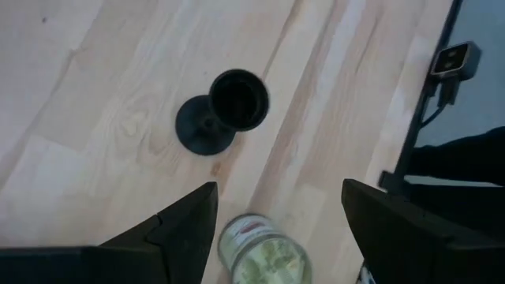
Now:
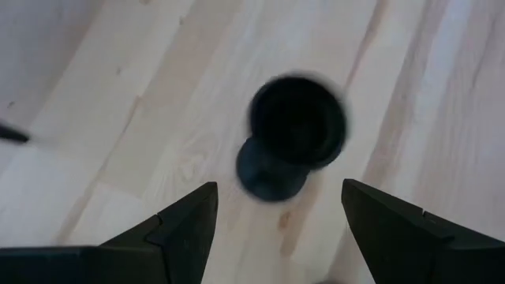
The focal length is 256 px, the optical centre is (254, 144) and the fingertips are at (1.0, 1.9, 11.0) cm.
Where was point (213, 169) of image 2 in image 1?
[154, 126]
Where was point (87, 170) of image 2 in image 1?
[17, 122]
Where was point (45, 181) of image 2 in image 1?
out of view
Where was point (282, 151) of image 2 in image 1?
[227, 118]
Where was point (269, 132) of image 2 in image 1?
[219, 104]
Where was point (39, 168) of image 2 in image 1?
out of view
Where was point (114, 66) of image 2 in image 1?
[38, 12]
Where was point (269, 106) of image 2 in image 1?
[223, 86]
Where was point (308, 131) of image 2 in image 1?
[244, 105]
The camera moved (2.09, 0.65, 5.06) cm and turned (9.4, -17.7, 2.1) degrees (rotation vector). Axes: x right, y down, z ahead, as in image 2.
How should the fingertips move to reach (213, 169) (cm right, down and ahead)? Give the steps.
Same point in image 1: (154, 126)
Lens distortion: small
With the camera's turn undone = (154, 126) rotated by (-9.4, 17.7, -2.1) degrees = (238, 170)
Parallax in x = 238 - 213 = 25 px
Pixels from centre = 238 - 254 = -16 px
Depth = (focal length × move right - pixels from centre × move ahead) / parallax = (256 × 2.09 - (-16) × 5.06) / 25 = (535.04 - (-80.96)) / 25 = 616 / 25 = 24.6 cm
Right of the camera = (x - centre x) × depth / focal length = (213 - 254) × 24.6 / 256 = -3.9 cm
Down from the camera = (y - centre y) × depth / focal length = (169 - 144) × 24.6 / 256 = 2.4 cm
From the fingertips = (right, down, depth) - fingertips = (-3.9, 2.4, 24.6) - (1.0, 1.9, 11.0) = (-4.9, 0.5, 13.6) cm
Between the fingers? no
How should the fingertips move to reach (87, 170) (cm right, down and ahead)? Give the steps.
Same point in image 1: (17, 122)
Lens distortion: small
With the camera's turn undone = (17, 122) rotated by (-9.4, 17.7, -2.1) degrees = (134, 170)
Parallax in x = 134 - 87 = 47 px
Pixels from centre = 134 - 254 = -120 px
Depth = (focal length × move right - pixels from centre × move ahead) / parallax = (256 × 2.09 - (-120) × 5.06) / 47 = (535.04 - (-607.2)) / 47 = 1142.24 / 47 = 24.3 cm
Right of the camera ≈ -16.0 cm
Down from the camera ≈ 2.5 cm
From the fingertips = (right, down, depth) - fingertips = (-16.0, 2.5, 24.3) - (1.0, 1.9, 11.0) = (-17.0, 0.6, 13.3) cm
Between the fingers? no
